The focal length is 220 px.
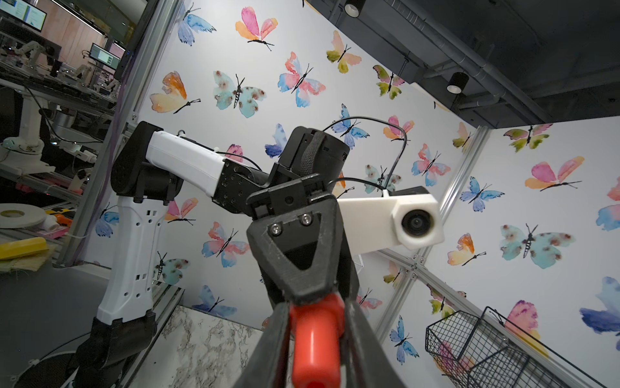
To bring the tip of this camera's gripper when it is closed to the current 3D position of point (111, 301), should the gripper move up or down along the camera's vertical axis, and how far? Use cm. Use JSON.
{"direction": "down", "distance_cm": 11.1}

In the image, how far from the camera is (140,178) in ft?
1.15

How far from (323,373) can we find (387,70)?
0.85 metres

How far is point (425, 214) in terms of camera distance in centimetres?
15.5

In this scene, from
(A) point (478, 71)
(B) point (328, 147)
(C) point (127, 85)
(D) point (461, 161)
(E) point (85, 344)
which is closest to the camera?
(B) point (328, 147)

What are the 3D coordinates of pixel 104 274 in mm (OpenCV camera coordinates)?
(-583, 215, 609)

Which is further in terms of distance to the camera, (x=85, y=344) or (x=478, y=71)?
(x=478, y=71)

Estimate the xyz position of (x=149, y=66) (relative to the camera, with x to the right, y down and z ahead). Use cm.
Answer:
(-40.8, -29.7, 54.5)

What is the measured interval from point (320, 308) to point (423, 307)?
840mm

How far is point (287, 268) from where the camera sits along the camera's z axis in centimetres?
10.2

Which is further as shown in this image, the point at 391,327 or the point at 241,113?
the point at 391,327

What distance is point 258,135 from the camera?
68.3 cm

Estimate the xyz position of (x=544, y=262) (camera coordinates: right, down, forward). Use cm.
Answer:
(56.4, 15.8, 52.5)

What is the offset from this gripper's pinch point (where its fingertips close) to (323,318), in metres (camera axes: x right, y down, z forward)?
(0.004, -0.005, -0.011)

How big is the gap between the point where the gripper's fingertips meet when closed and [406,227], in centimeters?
9.9

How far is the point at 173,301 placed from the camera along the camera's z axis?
25.37 inches

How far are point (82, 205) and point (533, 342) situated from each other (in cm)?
113.3

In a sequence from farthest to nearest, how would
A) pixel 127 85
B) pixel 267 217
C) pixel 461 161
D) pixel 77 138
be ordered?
1. pixel 461 161
2. pixel 77 138
3. pixel 127 85
4. pixel 267 217

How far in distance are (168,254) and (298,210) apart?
27.89 inches

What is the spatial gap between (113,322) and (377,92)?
84.5 centimetres

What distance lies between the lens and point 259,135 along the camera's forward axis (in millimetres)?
684

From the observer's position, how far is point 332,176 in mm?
242

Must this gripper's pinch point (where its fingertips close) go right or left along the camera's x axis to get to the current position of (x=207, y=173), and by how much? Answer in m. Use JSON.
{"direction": "left", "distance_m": 0.141}

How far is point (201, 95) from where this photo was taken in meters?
0.62

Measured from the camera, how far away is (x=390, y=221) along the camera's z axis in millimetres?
166

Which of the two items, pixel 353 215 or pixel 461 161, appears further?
pixel 461 161

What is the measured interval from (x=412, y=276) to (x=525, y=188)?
436 millimetres
